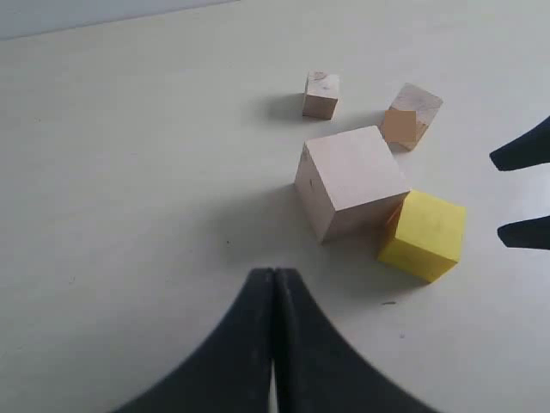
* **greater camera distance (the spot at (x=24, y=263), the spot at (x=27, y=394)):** the spot at (x=24, y=263)
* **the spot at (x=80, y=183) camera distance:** 45.4 centimetres
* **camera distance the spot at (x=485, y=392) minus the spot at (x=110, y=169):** -8.1 centimetres
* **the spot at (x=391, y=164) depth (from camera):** 40.6 centimetres
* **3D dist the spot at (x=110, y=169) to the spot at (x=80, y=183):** 3.3 centimetres
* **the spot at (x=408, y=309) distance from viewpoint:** 41.8 centimetres
